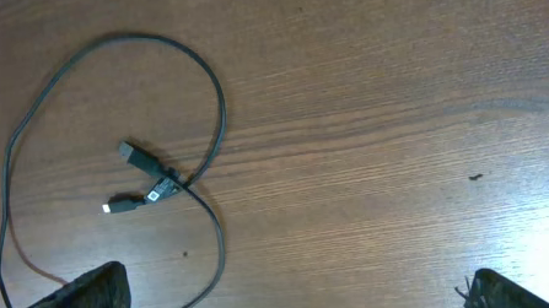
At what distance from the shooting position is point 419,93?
0.954 feet

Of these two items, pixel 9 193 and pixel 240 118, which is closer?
pixel 240 118

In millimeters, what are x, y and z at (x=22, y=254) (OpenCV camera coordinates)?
(-247, 99, 411)

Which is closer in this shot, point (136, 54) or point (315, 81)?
point (315, 81)

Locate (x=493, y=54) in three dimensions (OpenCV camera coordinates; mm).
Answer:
(157, -71, 273)

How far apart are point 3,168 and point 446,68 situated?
0.40 m

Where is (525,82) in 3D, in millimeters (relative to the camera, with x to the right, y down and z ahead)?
(181, -51, 272)

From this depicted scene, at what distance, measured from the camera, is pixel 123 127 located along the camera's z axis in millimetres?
354

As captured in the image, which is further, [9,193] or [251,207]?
[9,193]

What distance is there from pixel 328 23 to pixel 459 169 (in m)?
0.15

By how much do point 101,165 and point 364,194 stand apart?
233 millimetres

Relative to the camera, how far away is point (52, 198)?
0.39 m

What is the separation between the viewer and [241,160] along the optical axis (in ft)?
1.10

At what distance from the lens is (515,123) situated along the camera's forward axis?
28.0 centimetres

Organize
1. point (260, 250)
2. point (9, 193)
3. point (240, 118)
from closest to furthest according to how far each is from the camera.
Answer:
point (240, 118) < point (260, 250) < point (9, 193)

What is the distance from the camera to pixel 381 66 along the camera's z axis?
293mm

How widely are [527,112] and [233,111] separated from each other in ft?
0.73

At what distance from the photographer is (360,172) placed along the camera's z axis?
315 mm

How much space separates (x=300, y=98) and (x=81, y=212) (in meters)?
0.23

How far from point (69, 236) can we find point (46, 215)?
0.03 m

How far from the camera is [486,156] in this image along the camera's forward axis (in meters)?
0.29

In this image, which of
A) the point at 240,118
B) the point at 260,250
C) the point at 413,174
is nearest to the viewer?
the point at 413,174

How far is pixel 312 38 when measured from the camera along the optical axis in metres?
0.30
